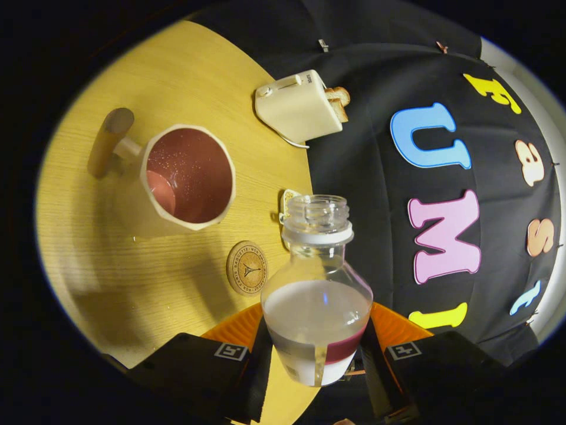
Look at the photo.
[request] Find a cream toaster. Give the pixel, then the depth in inches. (Use "not visible" if it's out of view.)
[reply] [297, 106], 13.1 inches
[request] Range to point [309, 340]? Tell me briefly.
[reply] Maybe 3.0 inches.
[request] What's the depth to the bottle at [316, 295]? Tell me briefly. (Use "not visible" if it's out of view.)
[reply] Roughly 3.3 inches.
